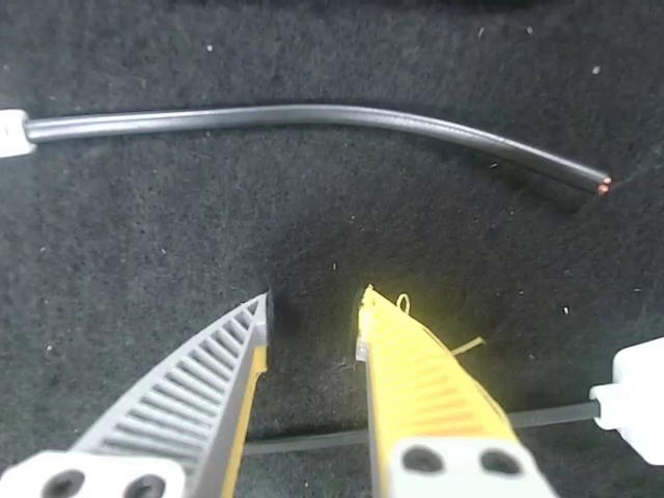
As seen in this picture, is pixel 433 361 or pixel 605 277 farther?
pixel 605 277

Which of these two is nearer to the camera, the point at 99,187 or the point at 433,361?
the point at 433,361

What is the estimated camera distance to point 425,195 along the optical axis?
120 mm

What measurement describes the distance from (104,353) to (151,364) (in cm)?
1.3

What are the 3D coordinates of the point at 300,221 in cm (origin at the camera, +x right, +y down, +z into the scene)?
(-0.5, -0.5, 12.0)

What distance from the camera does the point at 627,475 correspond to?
5.70 inches

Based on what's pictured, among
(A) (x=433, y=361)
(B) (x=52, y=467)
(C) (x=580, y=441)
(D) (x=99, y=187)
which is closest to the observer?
(B) (x=52, y=467)

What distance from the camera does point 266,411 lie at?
134 mm

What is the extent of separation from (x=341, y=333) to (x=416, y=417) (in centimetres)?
4.8

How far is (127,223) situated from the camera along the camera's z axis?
11.8 centimetres

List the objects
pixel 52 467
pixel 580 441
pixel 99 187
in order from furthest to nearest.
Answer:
pixel 580 441 → pixel 99 187 → pixel 52 467

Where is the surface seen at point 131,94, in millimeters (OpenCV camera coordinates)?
(-44, -34, 110)

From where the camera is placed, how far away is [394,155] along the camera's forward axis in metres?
0.117

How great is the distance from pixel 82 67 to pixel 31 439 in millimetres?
102

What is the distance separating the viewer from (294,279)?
12.4cm

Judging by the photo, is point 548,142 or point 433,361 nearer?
point 433,361

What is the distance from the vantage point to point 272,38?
10.8cm

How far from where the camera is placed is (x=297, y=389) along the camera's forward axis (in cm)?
13.2

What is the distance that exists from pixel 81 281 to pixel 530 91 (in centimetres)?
12.1

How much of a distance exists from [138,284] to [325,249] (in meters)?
0.049

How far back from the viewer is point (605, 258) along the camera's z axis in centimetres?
12.6

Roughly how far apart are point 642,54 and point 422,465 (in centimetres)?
10.9

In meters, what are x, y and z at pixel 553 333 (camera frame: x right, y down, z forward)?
(0.065, 0.025, 0.132)
